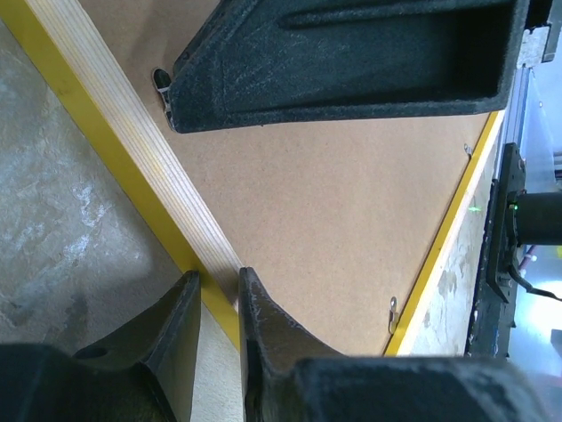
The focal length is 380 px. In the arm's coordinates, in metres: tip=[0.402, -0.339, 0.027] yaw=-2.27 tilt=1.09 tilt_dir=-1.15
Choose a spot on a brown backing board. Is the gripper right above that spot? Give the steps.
Brown backing board: at (325, 192)
Where the gripper would land: (220, 276)
Error right in the picture ≈ 0.079 m
Error up in the picture ≈ 0.041 m
Picture right, in the arm's axes = (cos(yaw), sin(yaw)) = (cos(-2.27), sin(-2.27)) = (-0.644, -0.765)
Picture up, in the arm's axes = (-sin(yaw), cos(yaw)) = (0.765, -0.644)
Move = error right × picture right + error up × picture up = 0.079 × (-0.644, -0.765) + 0.041 × (0.765, -0.644) = (-0.020, -0.087) m
New position = tip + move = (0.402, -0.339) + (-0.020, -0.087) = (0.382, -0.426) m
Distance to move = √((-0.020)² + (-0.087)²) = 0.089 m
Lined up (within 0.02 m)? 0.089 ≥ 0.02, so no
